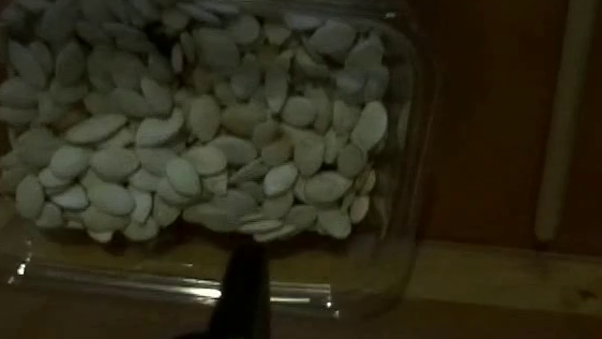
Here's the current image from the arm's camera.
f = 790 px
What depth would a depth sensor at the camera report for the surface at <102, 112>?
Options: 21.5 inches | 12.7 inches
Answer: 12.7 inches
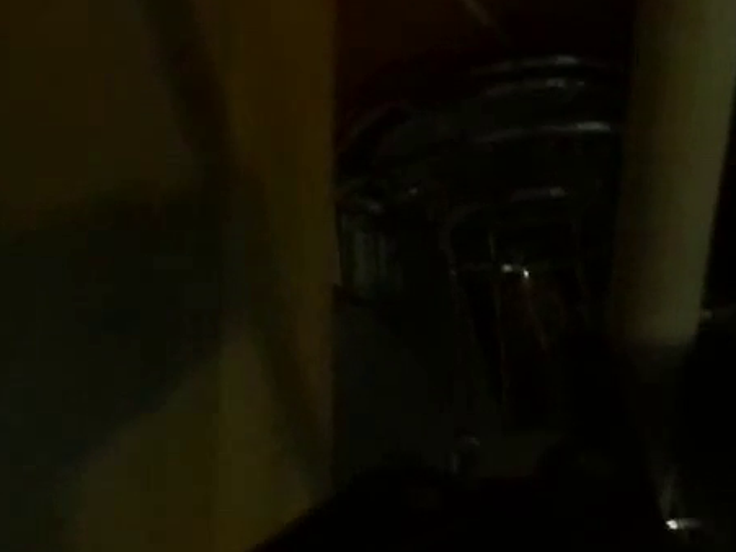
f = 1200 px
What depth would a depth sensor at the camera report for the surface at <642, 138>?
Options: 9.2 inches | 5.5 inches | 3.4 inches | 15.2 inches
Answer: 5.5 inches
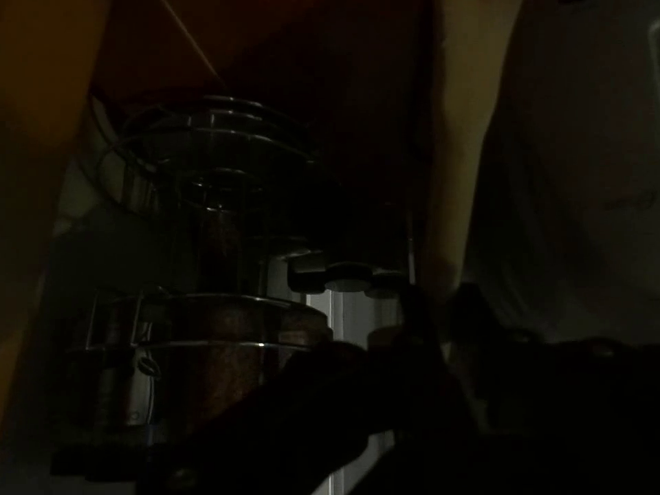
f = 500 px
What depth would a depth sensor at the camera report for the surface at <123, 265>?
Options: 14.0 inches | 22.3 inches
Answer: 14.0 inches
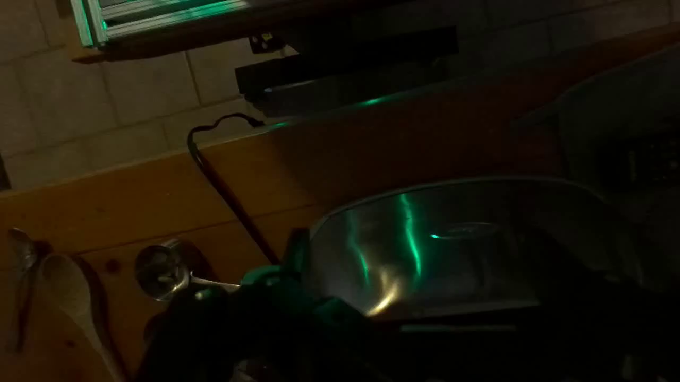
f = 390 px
What depth would a depth sensor at the camera report for the surface at <444, 207>?
Options: 30.3 inches | 14.1 inches
Answer: 14.1 inches
